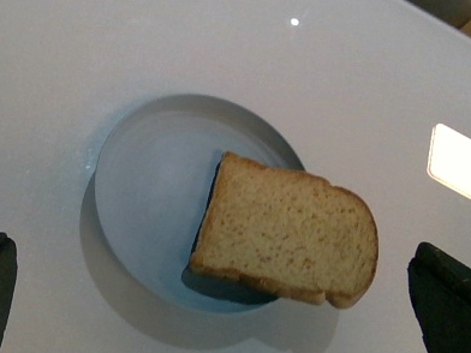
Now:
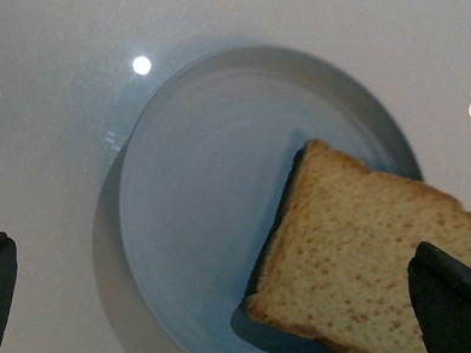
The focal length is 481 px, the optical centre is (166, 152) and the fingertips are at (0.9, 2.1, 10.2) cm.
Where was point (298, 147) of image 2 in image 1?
[219, 160]
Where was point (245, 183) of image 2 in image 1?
[183, 185]
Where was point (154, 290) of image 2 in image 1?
[126, 260]
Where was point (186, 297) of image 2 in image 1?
[149, 263]
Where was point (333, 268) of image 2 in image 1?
[245, 230]
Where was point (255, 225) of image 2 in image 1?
[192, 212]
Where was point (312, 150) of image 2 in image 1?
[226, 158]
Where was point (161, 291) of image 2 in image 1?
[131, 260]
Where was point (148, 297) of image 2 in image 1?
[121, 261]
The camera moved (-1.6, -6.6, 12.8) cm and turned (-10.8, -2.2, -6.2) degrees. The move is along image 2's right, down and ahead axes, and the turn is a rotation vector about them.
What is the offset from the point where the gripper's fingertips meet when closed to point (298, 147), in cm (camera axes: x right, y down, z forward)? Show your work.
In image 1: (219, 160)
Lens distortion: small
With the camera's turn undone = (219, 160) rotated by (10.8, 2.2, 6.2) degrees = (242, 75)
Disparity in y = 75 - 147 = -72 px
Pixels from centre = 75 - 152 = -77 px
Depth = (focal length · move down - pixels from centre · move ahead) / disparity = (481 · (-6.6) - (-77) · 12.8) / (-72) = (-3174.6 - (-985.6)) / (-72) = -2189 / (-72) = 30.4 cm
Right of the camera = (x - centre x) · depth / focal length = (298 - 166) · 30.4 / 481 = 8.3 cm
Down from the camera = (y - centre y) · depth / focal length = (147 - 152) · 30.4 / 481 = -0.3 cm
Offset = (right, down, depth) - fingertips = (8.3, -0.3, 30.4) - (0.9, 2.1, 10.2) = (7.4, -2.4, 20.2) cm
Between the fingers? no
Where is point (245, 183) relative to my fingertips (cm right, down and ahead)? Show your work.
In image 1: (183, 185)
Lens distortion: small
With the camera's turn undone = (183, 185) rotated by (10.8, 2.2, 6.2) degrees = (203, 97)
Disparity in y = 97 - 183 = -86 px
Pixels from centre = 97 - 152 = -55 px
Depth = (focal length · move down - pixels from centre · move ahead) / disparity = (481 · (-6.6) - (-55) · 12.8) / (-86) = (-3174.6 - (-704)) / (-86) = -2470.6 / (-86) = 28.7 cm
Right of the camera = (x - centre x) · depth / focal length = (245 - 166) · 28.7 / 481 = 4.7 cm
Down from the camera = (y - centre y) · depth / focal length = (183 - 152) · 28.7 / 481 = 1.8 cm
Offset = (right, down, depth) - fingertips = (4.7, 1.8, 28.7) - (0.9, 2.1, 10.2) = (3.8, -0.3, 18.5) cm
Between the fingers? no
